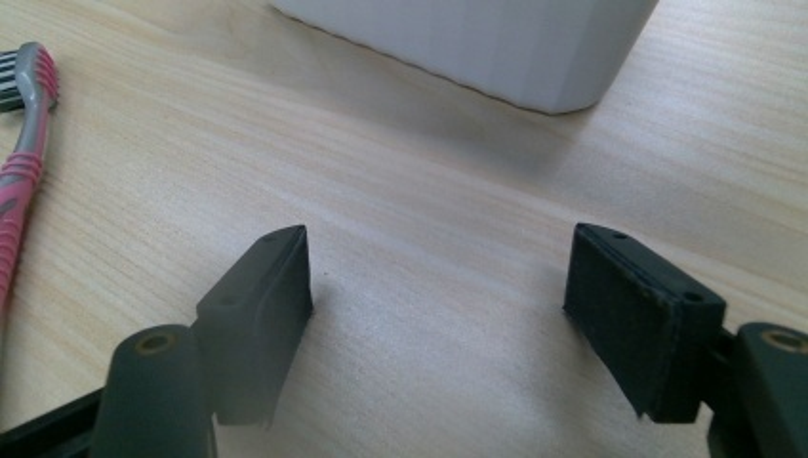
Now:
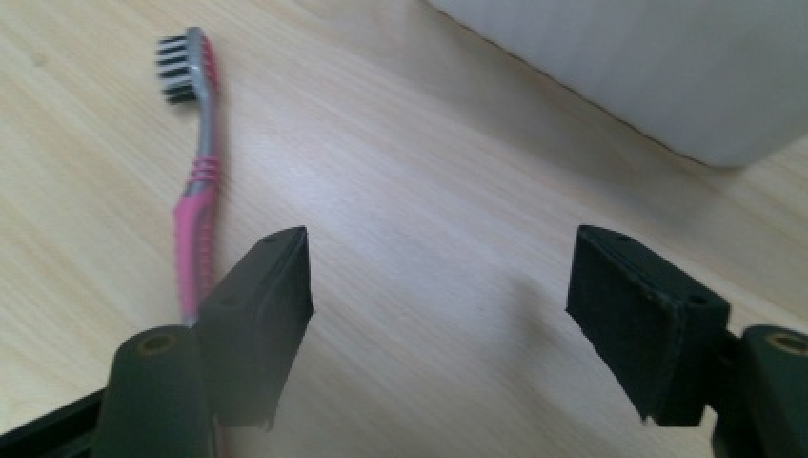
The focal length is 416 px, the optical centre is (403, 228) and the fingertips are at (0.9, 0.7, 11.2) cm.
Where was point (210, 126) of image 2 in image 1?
[34, 125]
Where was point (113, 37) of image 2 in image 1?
out of view
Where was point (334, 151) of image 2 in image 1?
[177, 143]
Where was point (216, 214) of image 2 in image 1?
[31, 212]
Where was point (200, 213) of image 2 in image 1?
[4, 206]
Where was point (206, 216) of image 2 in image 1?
[14, 211]
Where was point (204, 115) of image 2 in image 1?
[29, 115]
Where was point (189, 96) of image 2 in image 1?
[19, 105]
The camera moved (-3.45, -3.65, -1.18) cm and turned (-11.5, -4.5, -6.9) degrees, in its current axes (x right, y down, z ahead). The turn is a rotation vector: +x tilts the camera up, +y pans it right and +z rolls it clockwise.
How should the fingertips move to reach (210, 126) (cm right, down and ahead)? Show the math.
Same point in image 1: (34, 125)
Lens distortion: small
Without the rotation = (34, 125) rotated by (11.5, 4.5, 6.9) degrees = (82, -3)
Parallax in y = -3 − 126 = -129 px
Pixels from centre = -3 − 228 = -231 px
Depth = (focal length × move down − pixels from centre × move ahead) ÷ parallax = (416 × (-3.65) − (-231) × (-1.18)) ÷ (-129) = (-1518.4 − 272.58) ÷ (-129) = -1790.98 ÷ (-129) = 13.9 cm
Right of the camera = (x − centre x) × depth ÷ focal length = (210 − 403) × 13.9 ÷ 416 = -6.4 cm
Down from the camera = (y − centre y) × depth ÷ focal length = (126 − 228) × 13.9 ÷ 416 = -3.4 cm
From the fingertips = (right, down, depth) − fingertips = (-6.4, -3.4, 13.9) − (0.9, 0.7, 11.2) = (-7.3, -4.1, 2.7) cm
Is that point where the fingertips would close? no
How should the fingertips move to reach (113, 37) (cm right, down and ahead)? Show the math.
Same point in image 1: out of view, so can't triangulate
Estimated depth ≈ 16.3 cm
Right of the camera ≈ -11.5 cm
Down from the camera ≈ -7.6 cm
From the fingertips = (right, down, depth) − fingertips = (-11.5, -7.6, 16.3) − (0.9, 0.7, 11.2) = (-12.4, -8.3, 5.1) cm
Is that point where the fingertips would close? no
